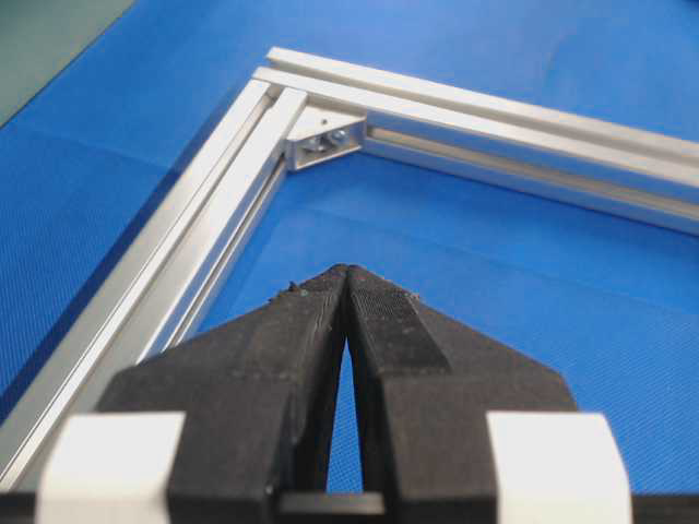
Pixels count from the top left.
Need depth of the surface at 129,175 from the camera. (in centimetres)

31.1 centimeters

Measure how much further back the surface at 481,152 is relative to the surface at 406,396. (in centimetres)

24.0 centimeters

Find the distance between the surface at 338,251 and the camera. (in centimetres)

28.7 centimeters

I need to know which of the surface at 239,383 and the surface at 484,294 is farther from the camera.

the surface at 484,294

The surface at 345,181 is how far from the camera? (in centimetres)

31.4 centimeters

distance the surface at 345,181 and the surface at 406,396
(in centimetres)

24.7 centimeters

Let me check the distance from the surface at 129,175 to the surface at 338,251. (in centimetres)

10.3 centimeters

